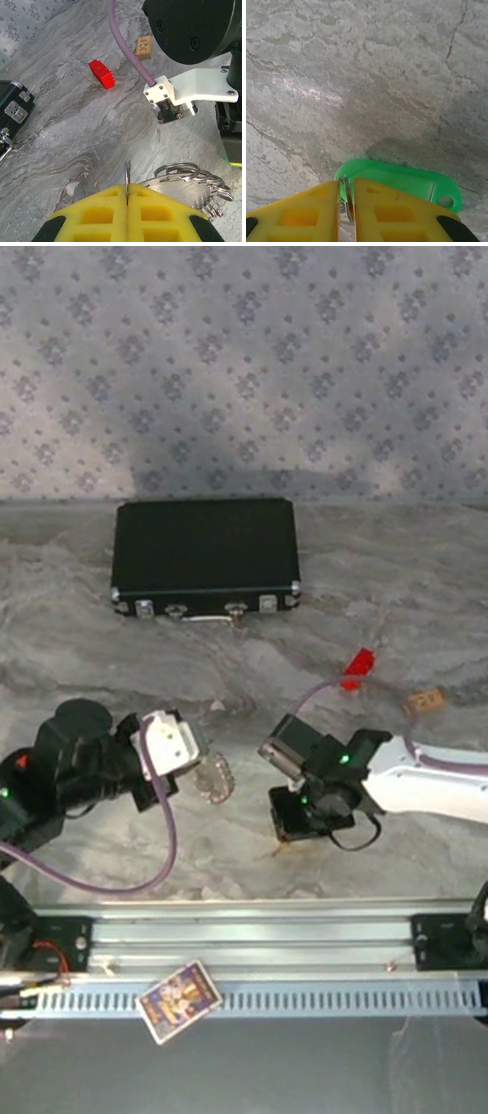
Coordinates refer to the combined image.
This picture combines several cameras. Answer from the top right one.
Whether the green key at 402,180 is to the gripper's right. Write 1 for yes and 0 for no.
1
